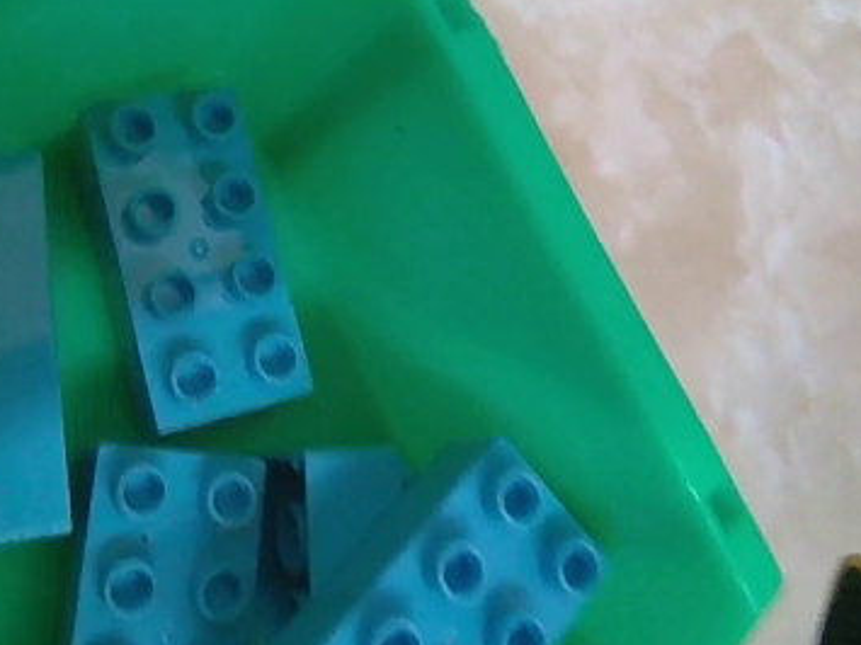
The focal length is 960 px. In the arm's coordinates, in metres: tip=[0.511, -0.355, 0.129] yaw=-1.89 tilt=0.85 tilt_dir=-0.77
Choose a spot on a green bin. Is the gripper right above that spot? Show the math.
Green bin: at (568, 221)
Going straight down, the gripper lands at: (152, 568)
Offset right in the image ≈ 0.048 m
Offset up in the image ≈ 0.053 m
Image right, in the arm's axes = (cos(yaw), sin(yaw)) = (cos(-1.89), sin(-1.89)) = (-0.314, -0.949)
Image up, in the arm's axes = (-sin(yaw), cos(yaw)) = (0.949, -0.314)
Move = offset right · image right + offset up · image up = 0.048 · (-0.314, -0.949) + 0.053 · (0.949, -0.314) = (0.035, -0.062) m
New position = tip + move = (0.511, -0.355) + (0.035, -0.062) = (0.546, -0.417) m
Distance to move = √(0.035² + (-0.062)²) = 0.071 m
Lined up (within 0.02 m)? 0.071 ≥ 0.02, so no
